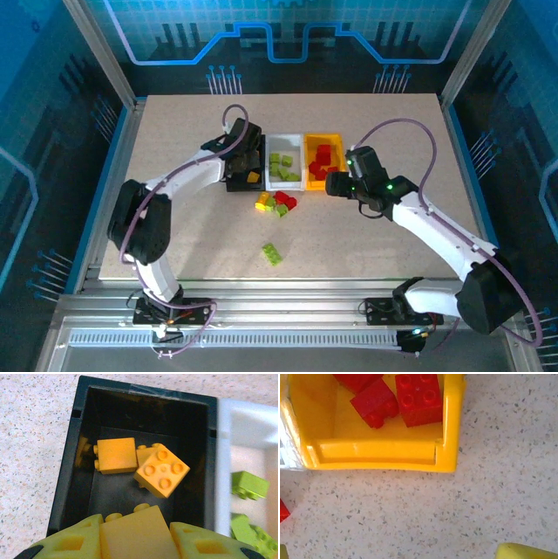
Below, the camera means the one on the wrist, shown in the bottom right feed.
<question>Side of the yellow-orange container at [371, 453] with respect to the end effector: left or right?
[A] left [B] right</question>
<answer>[A] left</answer>
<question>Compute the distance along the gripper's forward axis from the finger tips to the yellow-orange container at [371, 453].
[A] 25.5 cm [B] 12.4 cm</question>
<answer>[B] 12.4 cm</answer>
